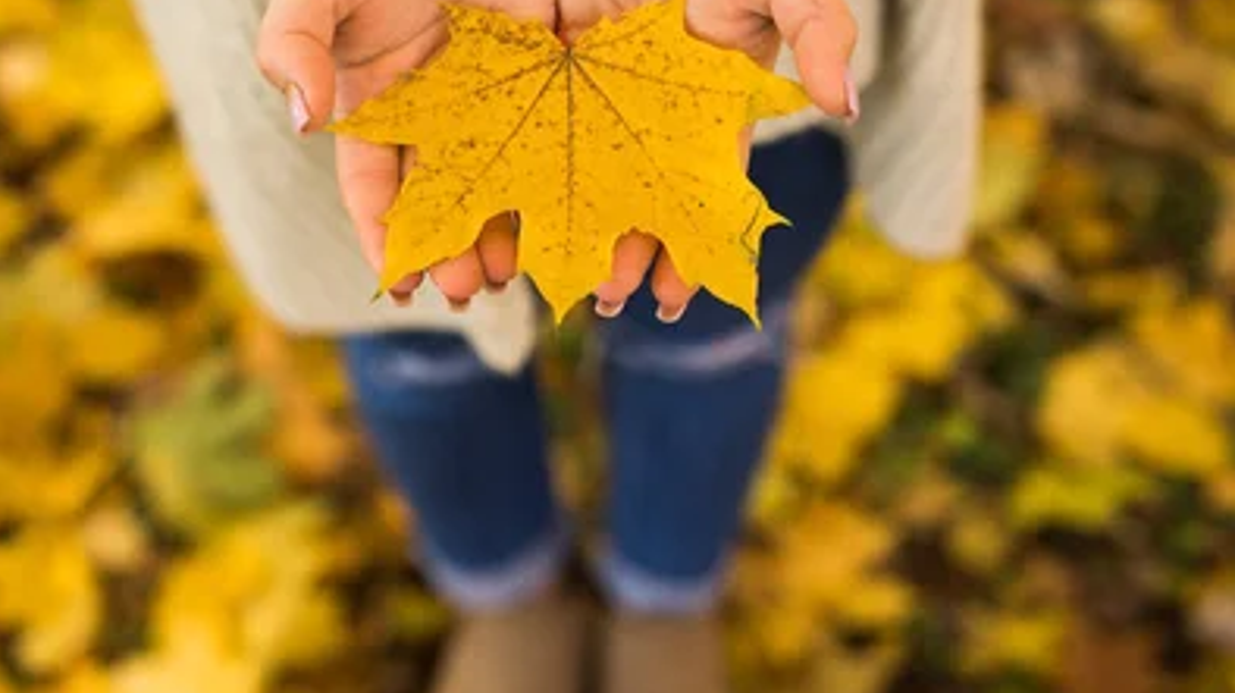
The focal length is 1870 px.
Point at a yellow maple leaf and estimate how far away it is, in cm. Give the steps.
Location: (578, 148)
Edge pixels: (333, 130), (804, 105)
Size in pixels = sqrt((804 - 333)^2 + (130 - 105)^2) = 472 px
True size ≈ 17.2 cm
Distance from the camera = focal length * true size / size in pixels = 1870 * 17.2 / 472 = 68.1 cm
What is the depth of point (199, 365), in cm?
141.7
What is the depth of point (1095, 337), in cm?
143.6
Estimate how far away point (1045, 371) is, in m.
1.412
